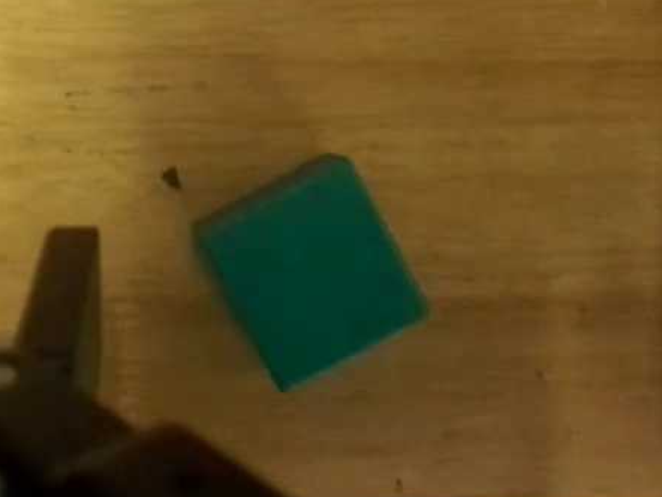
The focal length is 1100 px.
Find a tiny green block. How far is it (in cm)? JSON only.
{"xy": [303, 261], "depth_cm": 20.1}
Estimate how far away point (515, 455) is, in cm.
22.9
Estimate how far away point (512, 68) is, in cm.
22.7
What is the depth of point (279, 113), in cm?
22.5
